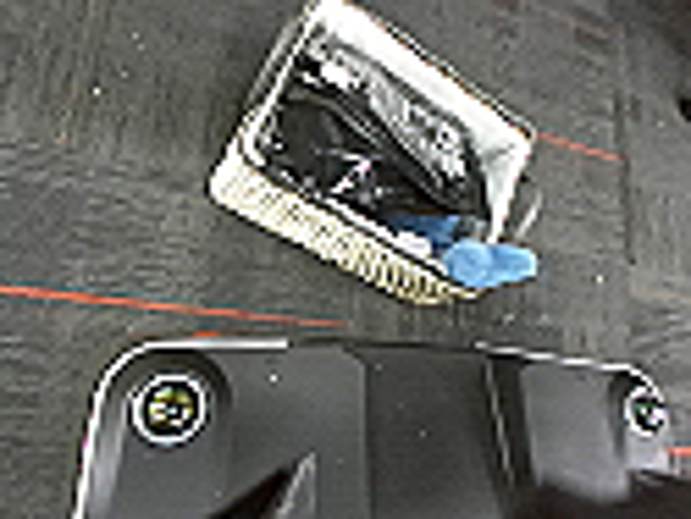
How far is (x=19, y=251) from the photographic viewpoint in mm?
627

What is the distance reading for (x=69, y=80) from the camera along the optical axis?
0.695 metres

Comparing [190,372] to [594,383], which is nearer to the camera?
[190,372]

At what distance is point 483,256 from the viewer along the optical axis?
60.4 cm

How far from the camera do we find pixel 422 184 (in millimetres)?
544

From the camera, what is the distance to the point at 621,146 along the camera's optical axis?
1105 mm

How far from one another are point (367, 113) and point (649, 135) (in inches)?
36.94

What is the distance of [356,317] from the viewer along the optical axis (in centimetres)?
77.7

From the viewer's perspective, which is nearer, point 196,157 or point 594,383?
point 594,383

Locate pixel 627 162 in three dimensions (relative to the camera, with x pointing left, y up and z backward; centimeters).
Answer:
(-64.7, 22.2, -110.2)

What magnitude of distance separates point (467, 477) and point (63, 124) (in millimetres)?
668

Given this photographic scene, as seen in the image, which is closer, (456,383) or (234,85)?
(456,383)

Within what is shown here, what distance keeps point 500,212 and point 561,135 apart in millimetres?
452

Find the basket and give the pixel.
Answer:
(373, 157)

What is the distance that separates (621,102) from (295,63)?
92.3 centimetres

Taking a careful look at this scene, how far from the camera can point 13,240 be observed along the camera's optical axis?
2.060 feet

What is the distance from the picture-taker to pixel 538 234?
0.958m

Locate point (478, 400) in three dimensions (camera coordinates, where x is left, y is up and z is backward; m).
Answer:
(-0.154, -0.163, -0.560)
